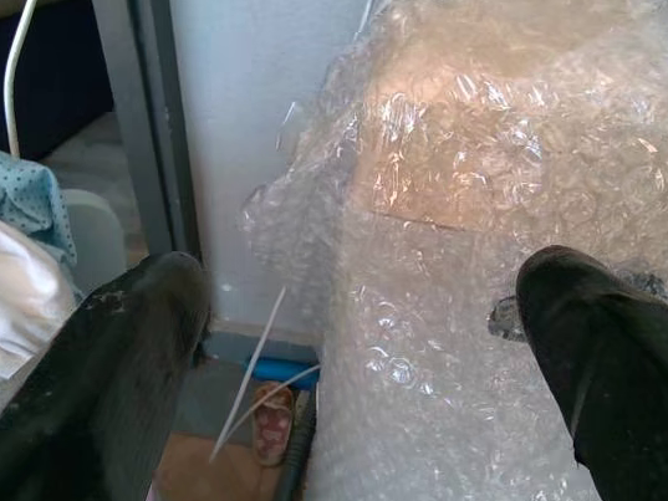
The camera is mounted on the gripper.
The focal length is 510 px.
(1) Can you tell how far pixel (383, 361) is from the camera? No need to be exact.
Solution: about 8 inches
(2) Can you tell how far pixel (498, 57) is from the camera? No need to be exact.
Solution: about 6 inches
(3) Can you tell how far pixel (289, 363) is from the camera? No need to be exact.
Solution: about 39 inches
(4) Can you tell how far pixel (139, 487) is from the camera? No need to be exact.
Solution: about 3 inches
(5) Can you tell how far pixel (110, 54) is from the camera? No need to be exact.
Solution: about 27 inches
